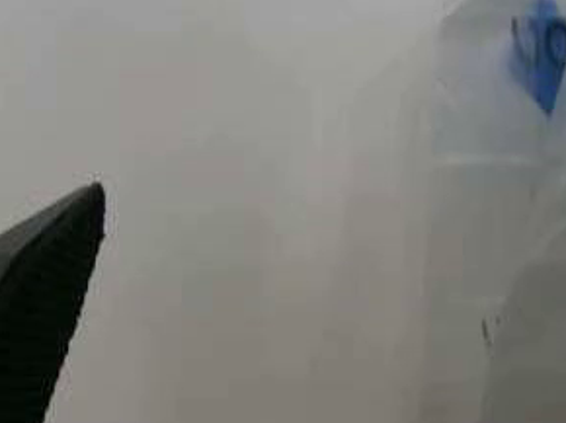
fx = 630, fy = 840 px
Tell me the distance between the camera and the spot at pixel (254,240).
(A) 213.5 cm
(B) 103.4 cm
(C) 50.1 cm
C
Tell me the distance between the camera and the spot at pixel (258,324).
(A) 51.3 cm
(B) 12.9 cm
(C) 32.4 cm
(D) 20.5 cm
A
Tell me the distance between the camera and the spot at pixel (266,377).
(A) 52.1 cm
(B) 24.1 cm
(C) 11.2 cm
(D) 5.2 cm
A
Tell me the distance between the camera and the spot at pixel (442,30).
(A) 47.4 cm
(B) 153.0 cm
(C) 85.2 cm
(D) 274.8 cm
A
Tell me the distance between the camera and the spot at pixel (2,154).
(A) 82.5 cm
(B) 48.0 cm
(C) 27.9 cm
B
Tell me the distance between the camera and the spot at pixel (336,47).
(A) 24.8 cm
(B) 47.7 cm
B
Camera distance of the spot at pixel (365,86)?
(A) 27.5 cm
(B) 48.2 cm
B
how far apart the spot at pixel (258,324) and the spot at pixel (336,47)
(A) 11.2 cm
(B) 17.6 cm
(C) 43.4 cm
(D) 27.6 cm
B
